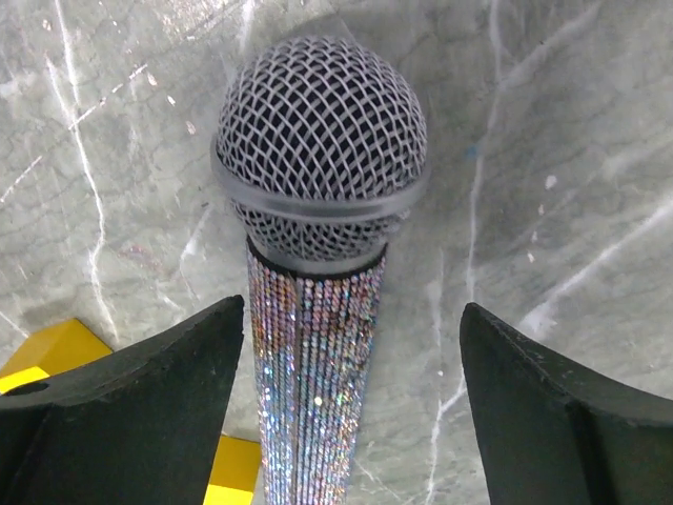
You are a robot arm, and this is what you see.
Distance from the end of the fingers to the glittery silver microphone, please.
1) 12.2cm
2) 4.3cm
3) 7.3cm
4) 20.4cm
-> 3)
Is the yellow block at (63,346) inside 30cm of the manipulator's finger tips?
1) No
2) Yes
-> 2)
